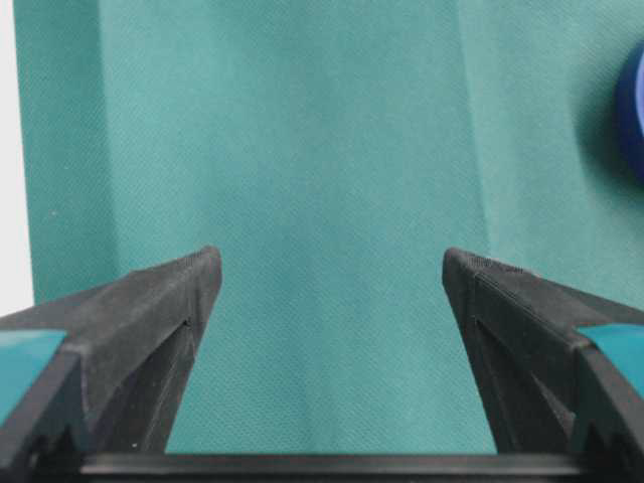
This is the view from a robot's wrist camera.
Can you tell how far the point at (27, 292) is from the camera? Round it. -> About 21 cm.
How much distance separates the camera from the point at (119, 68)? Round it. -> About 22 cm.
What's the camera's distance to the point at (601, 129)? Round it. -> About 21 cm.
